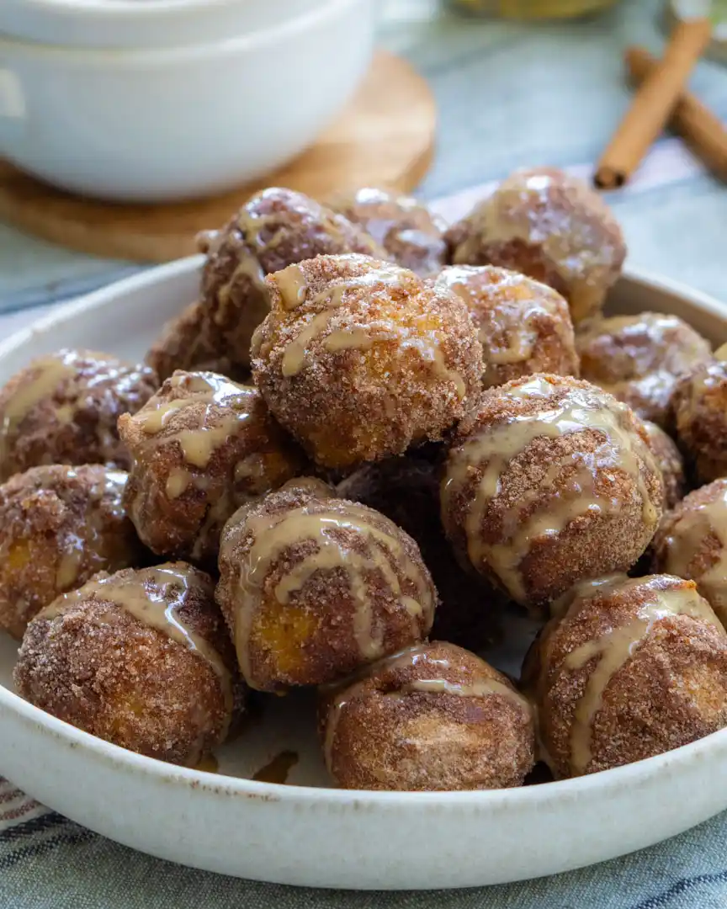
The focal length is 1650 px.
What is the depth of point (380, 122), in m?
0.460
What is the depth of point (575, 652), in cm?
26.7
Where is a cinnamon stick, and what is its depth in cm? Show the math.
Position in the image: (652, 103)
Endpoints: (603, 188), (703, 18)
Apparent span = sqrt((703 - 603)^2 + (188 - 18)^2) = 197 px
Actual span: about 5.5 cm
Depth = focal length * actual span / apparent span = 1650 * 5.5 / 197 = 46.1 cm
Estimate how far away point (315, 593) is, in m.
0.263
